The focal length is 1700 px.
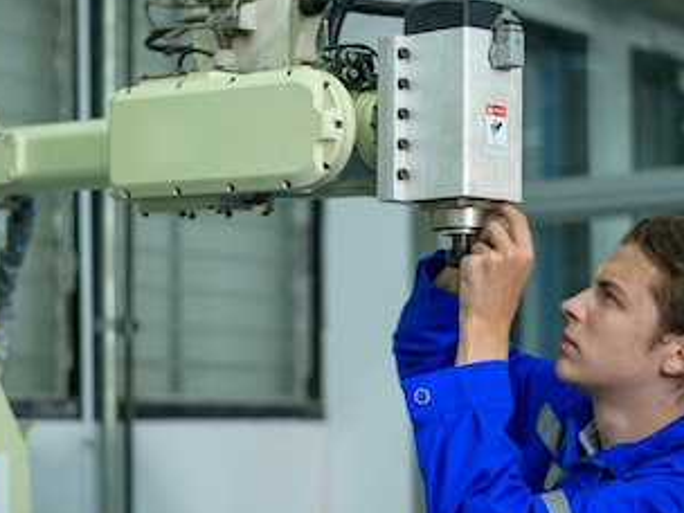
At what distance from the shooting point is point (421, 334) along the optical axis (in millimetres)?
2435

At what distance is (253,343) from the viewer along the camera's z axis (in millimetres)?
4498

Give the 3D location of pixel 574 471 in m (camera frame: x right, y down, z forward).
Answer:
(0.32, 0.29, 2.28)

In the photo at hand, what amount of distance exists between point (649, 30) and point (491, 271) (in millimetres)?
2297

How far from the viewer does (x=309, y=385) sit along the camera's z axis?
15.0 ft

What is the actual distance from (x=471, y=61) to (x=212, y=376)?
244cm

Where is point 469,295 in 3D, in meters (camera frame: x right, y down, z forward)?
(0.16, 0.05, 2.12)

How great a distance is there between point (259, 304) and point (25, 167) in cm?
197

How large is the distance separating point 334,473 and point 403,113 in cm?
255

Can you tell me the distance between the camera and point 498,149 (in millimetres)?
2087

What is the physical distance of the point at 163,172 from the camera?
7.57 ft

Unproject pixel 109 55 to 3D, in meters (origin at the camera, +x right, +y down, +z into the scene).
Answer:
(-0.54, -0.47, 4.01)

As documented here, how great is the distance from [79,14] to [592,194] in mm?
1293

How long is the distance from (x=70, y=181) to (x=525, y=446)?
78 centimetres

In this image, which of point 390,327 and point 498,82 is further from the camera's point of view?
point 390,327

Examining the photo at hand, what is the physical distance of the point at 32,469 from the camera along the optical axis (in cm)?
384

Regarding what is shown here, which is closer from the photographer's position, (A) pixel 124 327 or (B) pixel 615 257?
(B) pixel 615 257

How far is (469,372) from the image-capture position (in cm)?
209

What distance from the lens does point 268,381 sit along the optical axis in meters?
4.53

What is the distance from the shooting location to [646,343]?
2209mm
